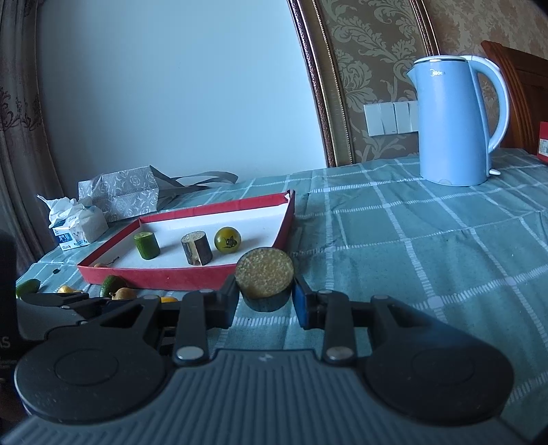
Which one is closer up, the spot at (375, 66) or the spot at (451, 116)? spot at (451, 116)
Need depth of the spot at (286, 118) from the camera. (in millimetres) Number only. 747
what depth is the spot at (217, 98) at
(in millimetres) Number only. 756
